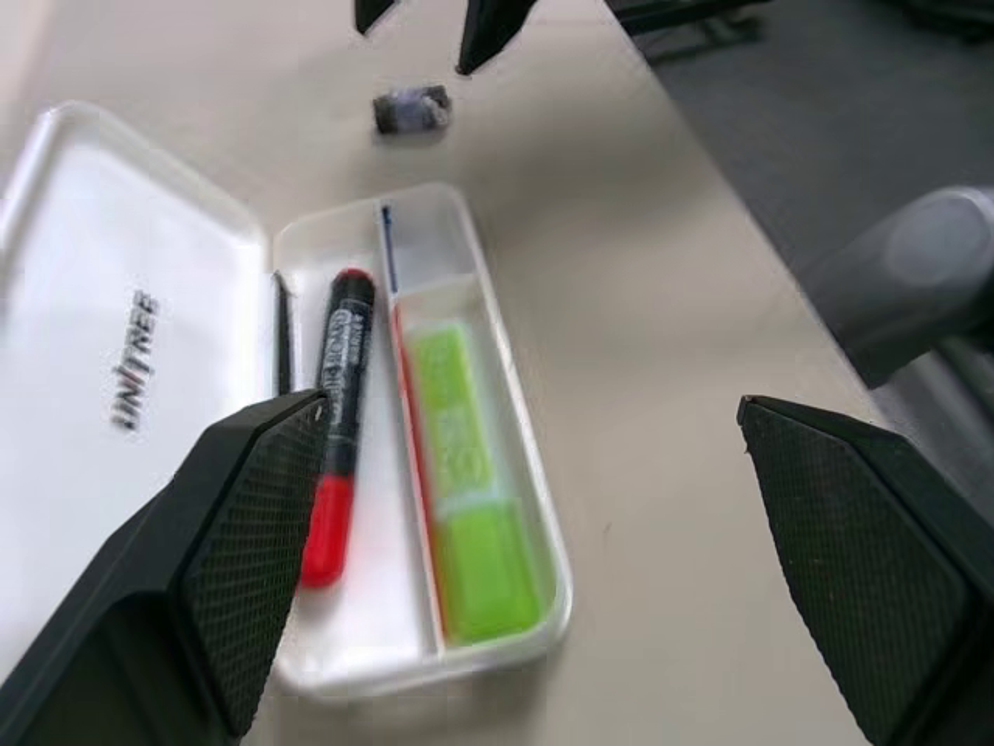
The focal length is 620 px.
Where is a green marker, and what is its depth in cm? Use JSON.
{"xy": [488, 594], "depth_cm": 18.1}
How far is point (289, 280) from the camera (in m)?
0.266
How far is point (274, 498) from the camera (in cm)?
7.7
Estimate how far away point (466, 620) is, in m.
0.181
